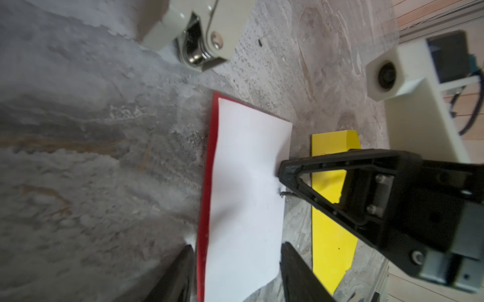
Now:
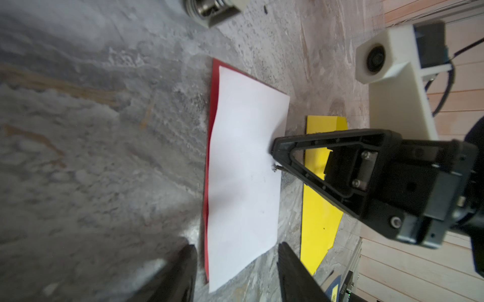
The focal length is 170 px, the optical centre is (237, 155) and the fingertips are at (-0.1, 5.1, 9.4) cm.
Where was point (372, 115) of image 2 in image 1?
[390, 126]
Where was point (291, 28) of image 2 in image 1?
[288, 54]
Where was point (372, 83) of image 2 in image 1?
[385, 100]
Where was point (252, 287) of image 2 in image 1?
out of view
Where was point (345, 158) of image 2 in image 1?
[358, 180]
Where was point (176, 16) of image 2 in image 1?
[171, 67]
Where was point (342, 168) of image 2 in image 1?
[355, 192]
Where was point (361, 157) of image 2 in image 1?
[375, 181]
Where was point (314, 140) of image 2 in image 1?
[322, 163]
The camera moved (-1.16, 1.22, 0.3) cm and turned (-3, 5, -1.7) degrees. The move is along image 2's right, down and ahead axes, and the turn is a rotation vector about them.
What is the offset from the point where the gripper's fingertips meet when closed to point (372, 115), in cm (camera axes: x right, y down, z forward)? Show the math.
Match in image 1: (390, 126)
Lens distortion: small
Corrected for the turn = (390, 126) rotated by (3, -5, 1.7) degrees = (367, 123)
Disparity in y = 123 − 115 = 8 px, too small to triangulate
Depth ≈ 15.8 cm
Right of the camera ≈ 12.7 cm
Down from the camera ≈ -3.6 cm
Offset = (right, down, depth) − fingertips = (12.7, -3.6, 15.8) − (-0.1, 5.1, 9.4) = (12.8, -8.7, 6.4) cm
Between the fingers? no
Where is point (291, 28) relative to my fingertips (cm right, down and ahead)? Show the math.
Match in image 1: (288, 54)
Lens distortion: small
Corrected for the turn = (288, 54) rotated by (3, -5, 1.7) degrees = (277, 45)
Disparity in y = 45 − 28 = 17 px
Pixels from centre = 45 − 155 = -110 px
Depth = (focal length × move down − pixels from centre × move ahead) / disparity = (170 × 1.22 − (-110) × 0.3) / 17 = (207.4 − (-33)) / 17 = 240.4 / 17 = 14.1 cm
Right of the camera ≈ 4.5 cm
Down from the camera ≈ -9.9 cm
Offset = (right, down, depth) − fingertips = (4.5, -9.9, 14.1) − (-0.1, 5.1, 9.4) = (4.6, -15.0, 4.7) cm
Between the fingers? no
